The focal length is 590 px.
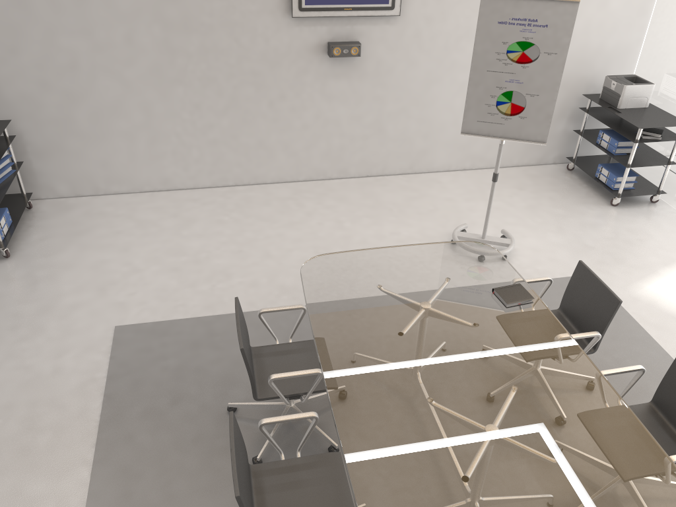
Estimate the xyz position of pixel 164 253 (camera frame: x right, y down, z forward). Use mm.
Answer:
(-1488, -3, 5007)

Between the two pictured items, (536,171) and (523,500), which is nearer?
(523,500)

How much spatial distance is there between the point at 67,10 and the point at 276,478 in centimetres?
427

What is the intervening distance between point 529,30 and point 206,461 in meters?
3.57

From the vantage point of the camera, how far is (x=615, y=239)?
5.40 metres

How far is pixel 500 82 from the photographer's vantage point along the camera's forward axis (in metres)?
4.41

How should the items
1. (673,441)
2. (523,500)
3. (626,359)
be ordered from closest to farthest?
(523,500) < (673,441) < (626,359)

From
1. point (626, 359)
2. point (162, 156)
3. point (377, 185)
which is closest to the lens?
point (626, 359)

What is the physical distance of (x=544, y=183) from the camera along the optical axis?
6328 millimetres

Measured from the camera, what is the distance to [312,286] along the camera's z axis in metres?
3.46

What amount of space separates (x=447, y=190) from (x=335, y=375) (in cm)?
370

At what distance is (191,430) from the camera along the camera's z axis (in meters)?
3.44

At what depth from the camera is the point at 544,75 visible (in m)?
4.30

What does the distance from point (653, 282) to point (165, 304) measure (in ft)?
12.9

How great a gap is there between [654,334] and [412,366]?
238cm

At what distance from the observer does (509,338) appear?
3113 millimetres

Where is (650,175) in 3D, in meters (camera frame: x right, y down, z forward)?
(3.32, -0.83, 6.22)

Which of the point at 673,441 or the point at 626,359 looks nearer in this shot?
the point at 673,441

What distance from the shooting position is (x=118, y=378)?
3.77 meters

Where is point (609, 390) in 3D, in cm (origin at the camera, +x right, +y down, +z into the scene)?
(131, 66, 282)

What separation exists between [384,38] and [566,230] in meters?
2.51

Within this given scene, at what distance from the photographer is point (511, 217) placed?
18.7 ft

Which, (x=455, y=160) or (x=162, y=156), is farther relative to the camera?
(x=455, y=160)
